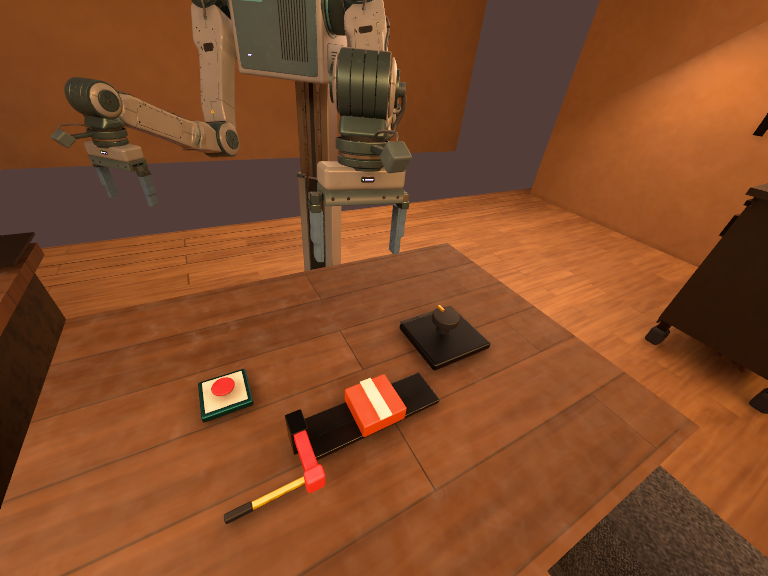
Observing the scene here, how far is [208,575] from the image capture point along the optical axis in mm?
420

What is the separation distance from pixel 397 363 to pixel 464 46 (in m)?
6.238

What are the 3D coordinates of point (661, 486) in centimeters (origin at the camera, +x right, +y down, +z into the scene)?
(74.5, 53.3, 84.5)

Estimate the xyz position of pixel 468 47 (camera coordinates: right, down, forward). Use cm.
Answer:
(140.7, -400.5, 524.2)

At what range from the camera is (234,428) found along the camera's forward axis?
0.584 m

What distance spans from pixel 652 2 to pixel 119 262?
5.036 metres

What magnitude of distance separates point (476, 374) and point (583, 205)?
12.991 ft

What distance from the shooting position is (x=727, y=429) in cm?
157.1

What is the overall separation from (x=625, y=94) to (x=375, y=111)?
13.669 ft

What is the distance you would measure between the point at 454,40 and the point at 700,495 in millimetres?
6137

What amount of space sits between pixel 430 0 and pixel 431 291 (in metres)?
5.551

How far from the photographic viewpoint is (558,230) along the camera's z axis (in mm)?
3448

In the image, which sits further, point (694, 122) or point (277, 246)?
point (694, 122)

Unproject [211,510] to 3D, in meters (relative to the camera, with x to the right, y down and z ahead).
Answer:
(-0.263, 0.339, 0.479)

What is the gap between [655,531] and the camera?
2.485 ft

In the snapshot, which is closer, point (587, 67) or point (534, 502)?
point (534, 502)

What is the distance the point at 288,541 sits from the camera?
0.457 meters

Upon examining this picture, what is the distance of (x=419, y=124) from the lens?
5.582 metres

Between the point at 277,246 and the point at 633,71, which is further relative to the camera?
the point at 633,71

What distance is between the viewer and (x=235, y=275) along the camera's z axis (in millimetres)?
2257

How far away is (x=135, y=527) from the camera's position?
45.5 cm

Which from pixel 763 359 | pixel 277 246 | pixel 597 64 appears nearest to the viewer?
pixel 763 359

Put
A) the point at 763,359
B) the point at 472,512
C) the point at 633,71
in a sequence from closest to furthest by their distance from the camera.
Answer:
the point at 472,512, the point at 763,359, the point at 633,71
